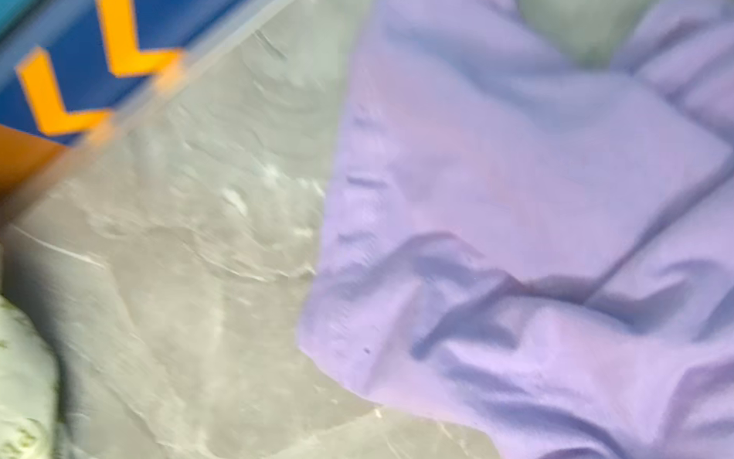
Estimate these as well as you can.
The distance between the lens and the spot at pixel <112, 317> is 39 cm.
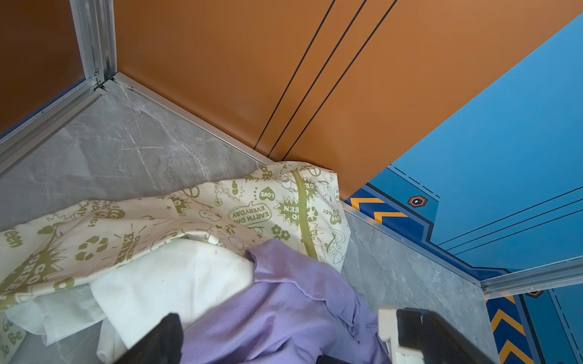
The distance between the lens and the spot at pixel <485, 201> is 56 cm.
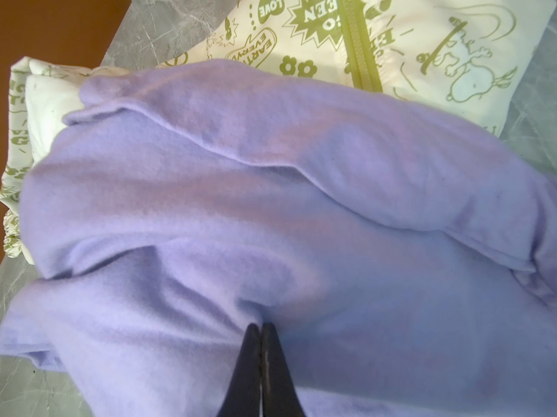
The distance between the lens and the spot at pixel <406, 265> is 12 cm.
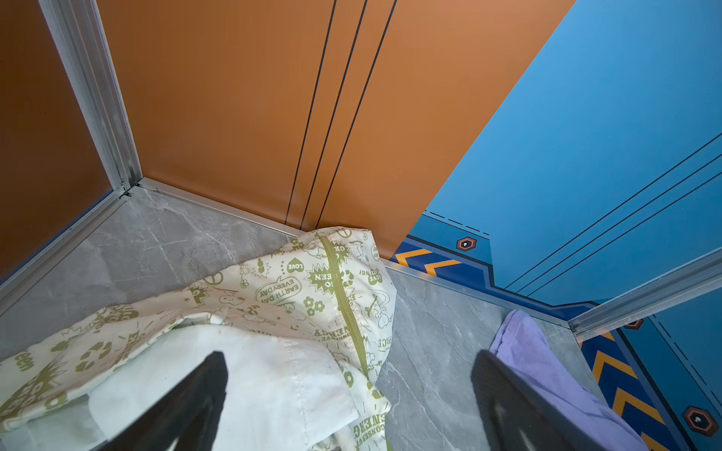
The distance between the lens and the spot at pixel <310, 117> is 43 cm.
